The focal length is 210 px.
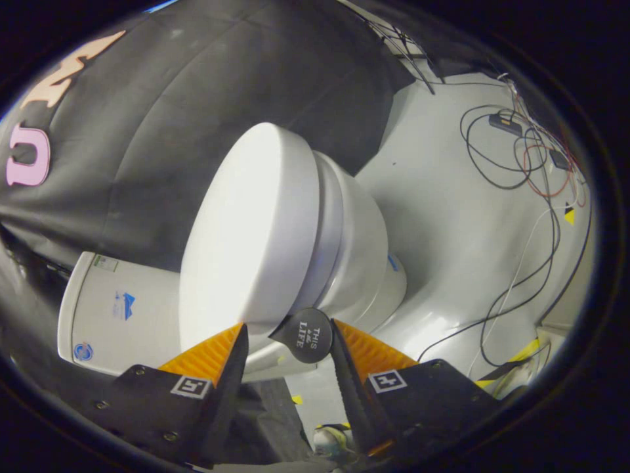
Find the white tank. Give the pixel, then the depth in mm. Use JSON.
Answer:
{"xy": [115, 309], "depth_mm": 269}

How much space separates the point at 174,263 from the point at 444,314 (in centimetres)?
91.5

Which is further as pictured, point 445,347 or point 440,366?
point 445,347

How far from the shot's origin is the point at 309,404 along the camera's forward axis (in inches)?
16.30

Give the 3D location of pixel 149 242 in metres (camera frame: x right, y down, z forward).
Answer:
(-0.602, 0.020, 0.623)

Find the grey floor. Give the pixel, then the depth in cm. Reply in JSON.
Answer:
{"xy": [452, 223], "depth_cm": 40.8}

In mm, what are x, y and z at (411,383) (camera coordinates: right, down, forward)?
(41, 65, 58)

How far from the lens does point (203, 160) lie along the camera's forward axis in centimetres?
50.3

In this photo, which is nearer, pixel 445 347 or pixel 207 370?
pixel 207 370

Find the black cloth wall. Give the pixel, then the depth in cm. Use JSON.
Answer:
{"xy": [157, 118], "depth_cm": 35.5}

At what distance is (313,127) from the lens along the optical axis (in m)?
0.534

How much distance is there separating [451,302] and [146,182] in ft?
2.747

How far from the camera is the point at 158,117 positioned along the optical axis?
0.355 m

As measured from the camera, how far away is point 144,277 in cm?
38.2

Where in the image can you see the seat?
[335,217]

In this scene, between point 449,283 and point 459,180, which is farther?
point 459,180

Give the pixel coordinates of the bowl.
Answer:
(370, 263)

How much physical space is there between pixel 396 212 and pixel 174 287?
595mm

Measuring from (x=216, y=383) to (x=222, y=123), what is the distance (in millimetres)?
589

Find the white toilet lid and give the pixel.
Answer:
(249, 230)

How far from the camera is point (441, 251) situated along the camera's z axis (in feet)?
1.319

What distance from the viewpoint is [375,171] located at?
63.7cm

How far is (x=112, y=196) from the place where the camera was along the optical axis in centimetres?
44.2
